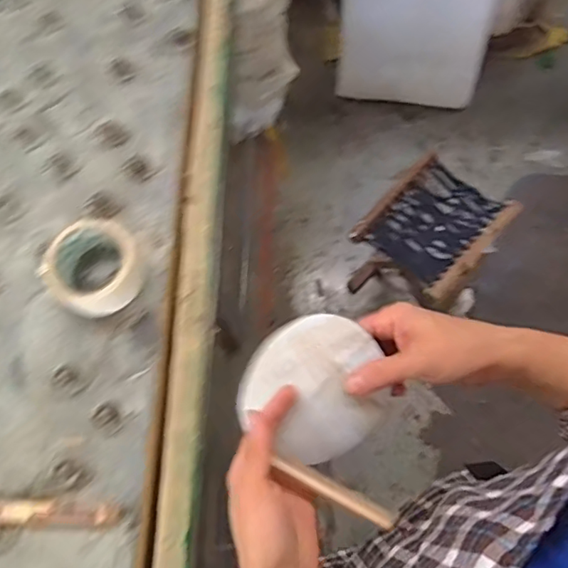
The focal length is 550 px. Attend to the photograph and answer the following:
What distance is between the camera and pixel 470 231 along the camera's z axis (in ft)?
3.989

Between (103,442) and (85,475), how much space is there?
34 millimetres

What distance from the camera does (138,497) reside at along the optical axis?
0.518 meters

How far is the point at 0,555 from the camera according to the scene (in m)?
0.509

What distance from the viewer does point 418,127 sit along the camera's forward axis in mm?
1678

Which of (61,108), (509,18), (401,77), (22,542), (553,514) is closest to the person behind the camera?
(553,514)

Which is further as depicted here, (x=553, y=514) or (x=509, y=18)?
(x=509, y=18)

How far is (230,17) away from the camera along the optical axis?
76.6 cm

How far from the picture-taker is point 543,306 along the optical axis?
138.9 cm

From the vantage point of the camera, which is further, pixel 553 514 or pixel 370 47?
pixel 370 47

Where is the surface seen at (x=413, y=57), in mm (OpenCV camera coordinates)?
(390, -680, 1656)

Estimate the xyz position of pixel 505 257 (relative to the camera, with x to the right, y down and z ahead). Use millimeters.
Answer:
(583, -70, 1455)

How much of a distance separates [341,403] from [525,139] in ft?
4.827

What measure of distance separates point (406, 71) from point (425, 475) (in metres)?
1.172

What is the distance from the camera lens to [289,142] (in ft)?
5.178

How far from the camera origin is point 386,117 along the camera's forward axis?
1.674 metres

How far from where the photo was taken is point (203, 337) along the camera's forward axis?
581 millimetres

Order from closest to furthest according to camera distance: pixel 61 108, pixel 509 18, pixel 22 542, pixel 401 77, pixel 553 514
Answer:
pixel 553 514
pixel 22 542
pixel 61 108
pixel 509 18
pixel 401 77

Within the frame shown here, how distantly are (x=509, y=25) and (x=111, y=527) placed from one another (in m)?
1.628

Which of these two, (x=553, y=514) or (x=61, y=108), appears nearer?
(x=553, y=514)

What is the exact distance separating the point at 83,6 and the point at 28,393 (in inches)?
20.41

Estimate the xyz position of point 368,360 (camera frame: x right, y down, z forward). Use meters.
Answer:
(0.063, 0.057, 0.414)

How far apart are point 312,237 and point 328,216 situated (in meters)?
0.081
